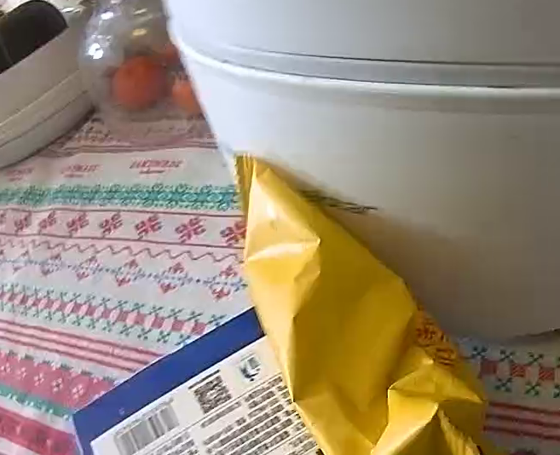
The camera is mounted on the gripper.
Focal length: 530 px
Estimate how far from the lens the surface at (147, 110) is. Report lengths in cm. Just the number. 37
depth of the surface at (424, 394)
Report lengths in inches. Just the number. 4
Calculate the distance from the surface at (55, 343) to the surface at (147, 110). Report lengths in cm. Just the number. 19
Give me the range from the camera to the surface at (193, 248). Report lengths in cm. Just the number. 26
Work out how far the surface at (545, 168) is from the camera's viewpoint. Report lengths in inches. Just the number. 4
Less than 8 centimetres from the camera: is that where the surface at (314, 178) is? no
